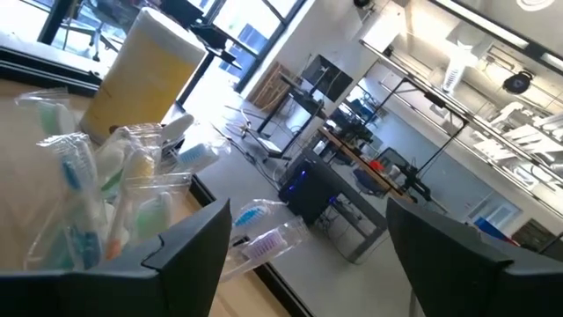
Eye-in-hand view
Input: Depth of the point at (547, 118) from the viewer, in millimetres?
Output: 4017 mm.
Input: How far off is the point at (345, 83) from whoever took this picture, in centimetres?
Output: 340.6 cm.
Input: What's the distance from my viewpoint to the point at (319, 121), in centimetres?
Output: 365.8 cm.
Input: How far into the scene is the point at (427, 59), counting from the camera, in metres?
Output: 4.990 m.
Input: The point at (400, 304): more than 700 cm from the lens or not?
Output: No.
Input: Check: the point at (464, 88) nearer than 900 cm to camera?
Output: Yes.
